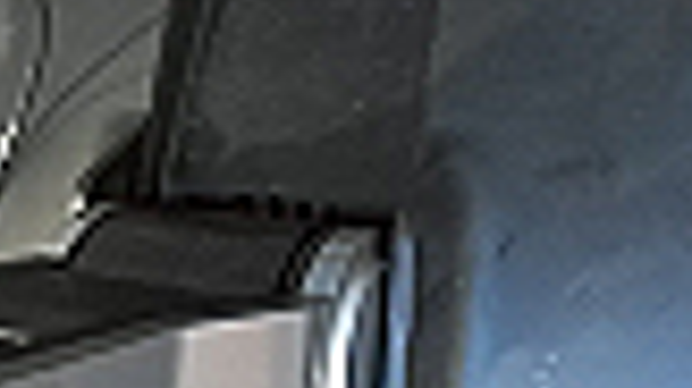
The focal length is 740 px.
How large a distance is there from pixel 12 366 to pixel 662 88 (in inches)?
13.19

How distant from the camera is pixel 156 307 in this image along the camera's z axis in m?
0.31

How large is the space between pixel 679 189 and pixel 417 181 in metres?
0.14

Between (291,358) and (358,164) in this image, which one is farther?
(358,164)

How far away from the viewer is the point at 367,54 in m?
0.49

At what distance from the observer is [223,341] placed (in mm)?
295

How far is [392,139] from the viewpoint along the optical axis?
1.549ft

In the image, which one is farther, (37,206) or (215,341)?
(37,206)

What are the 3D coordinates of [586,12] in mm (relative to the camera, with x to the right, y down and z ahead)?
(138, -104, 410)

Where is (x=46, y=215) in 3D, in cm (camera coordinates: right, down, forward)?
(-20.8, 1.4, 52.7)

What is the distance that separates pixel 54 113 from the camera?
0.54m

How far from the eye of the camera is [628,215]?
39.3 centimetres

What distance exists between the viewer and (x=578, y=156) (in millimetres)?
405

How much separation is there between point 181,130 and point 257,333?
25.0 cm

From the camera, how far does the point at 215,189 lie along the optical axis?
0.51 meters

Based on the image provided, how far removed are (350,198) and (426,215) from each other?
65mm

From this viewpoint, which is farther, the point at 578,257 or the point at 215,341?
the point at 578,257

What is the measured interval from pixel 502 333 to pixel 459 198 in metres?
0.08

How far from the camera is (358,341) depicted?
0.37 metres

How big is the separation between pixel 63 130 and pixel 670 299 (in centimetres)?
41.1

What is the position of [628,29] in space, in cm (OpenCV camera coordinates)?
(15.9, -9.2, 40.0)
